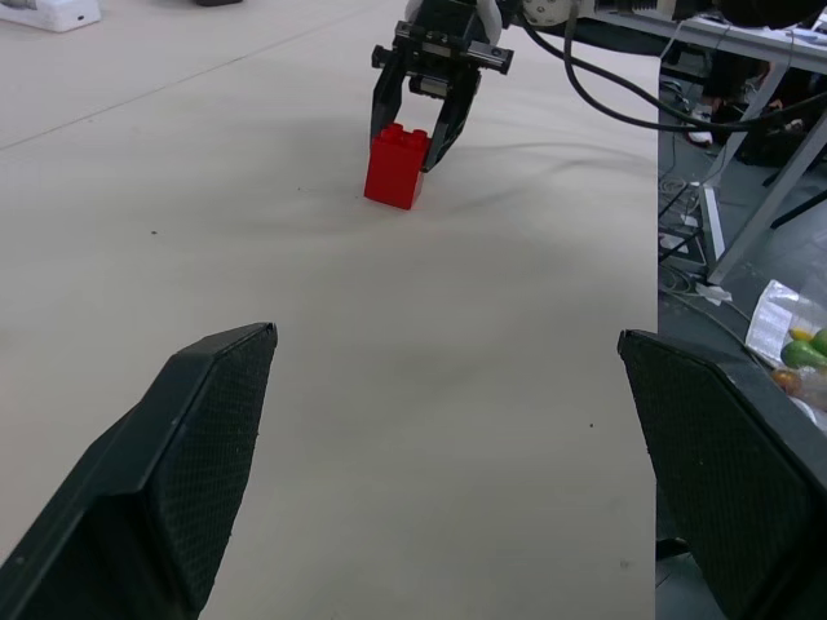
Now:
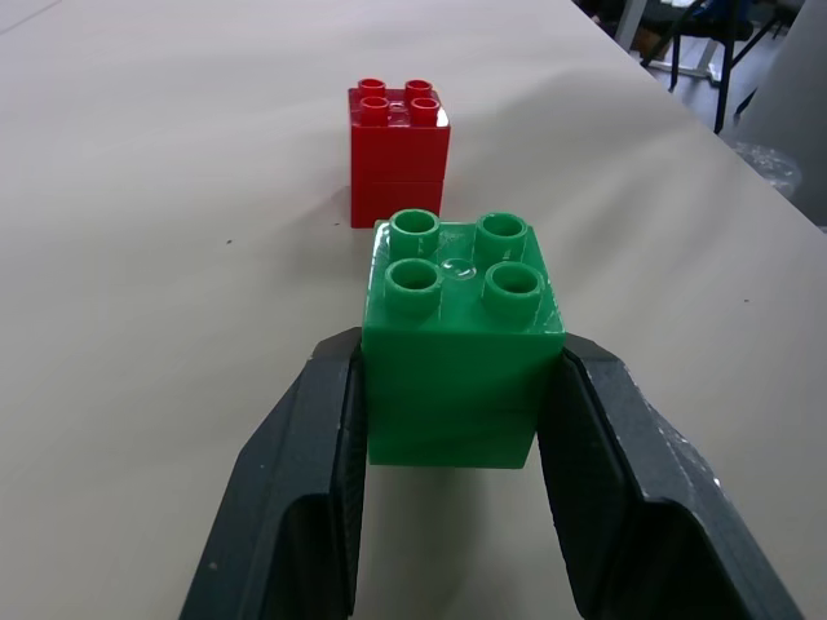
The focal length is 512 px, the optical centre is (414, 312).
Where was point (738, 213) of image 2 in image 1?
[626, 268]
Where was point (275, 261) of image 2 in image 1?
[345, 208]
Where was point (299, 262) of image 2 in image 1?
[356, 212]
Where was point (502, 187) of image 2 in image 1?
[490, 212]
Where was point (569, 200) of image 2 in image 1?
[523, 229]
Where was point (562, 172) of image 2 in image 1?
[536, 215]
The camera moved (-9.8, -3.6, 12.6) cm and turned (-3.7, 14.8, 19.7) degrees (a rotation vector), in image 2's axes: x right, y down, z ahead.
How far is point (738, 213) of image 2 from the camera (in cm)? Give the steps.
Match in image 1: (626, 268)
Lens distortion: small
Corrected for the turn = (626, 268) rotated by (3.7, -14.8, -19.7) degrees = (456, 195)
Shift in x = 456 − 738 = -282 px
Pixels from centre = 456 − 414 = 42 px
Depth = (focal length × move right − pixels from centre × move ahead) ÷ shift = (512 × (-9.8) − 42 × 12.6) ÷ (-282) = (-5017.6 − 529.2) ÷ (-282) = -5546.8 ÷ (-282) = 19.7 cm
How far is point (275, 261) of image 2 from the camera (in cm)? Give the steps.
Match in image 1: (345, 208)
Lens distortion: small
Corrected for the turn = (345, 208) rotated by (3.7, -14.8, -19.7) degrees = (161, 220)
Shift in x = 161 − 275 = -114 px
Pixels from centre = 161 − 414 = -253 px
Depth = (focal length × move right − pixels from centre × move ahead) ÷ shift = (512 × (-9.8) − (-253) × 12.6) ÷ (-114) = (-5017.6 − (-3187.8)) ÷ (-114) = -1829.8 ÷ (-114) = 16.1 cm
